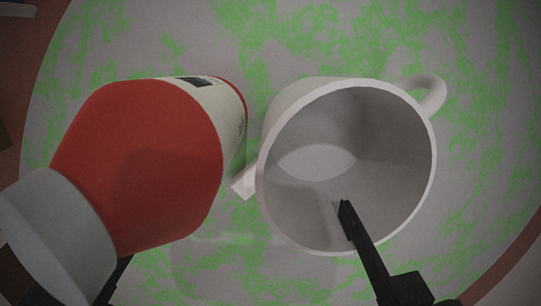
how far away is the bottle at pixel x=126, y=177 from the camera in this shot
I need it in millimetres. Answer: 41
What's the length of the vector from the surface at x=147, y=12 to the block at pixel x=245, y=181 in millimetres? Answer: 154
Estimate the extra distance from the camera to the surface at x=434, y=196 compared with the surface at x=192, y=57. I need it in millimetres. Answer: 40
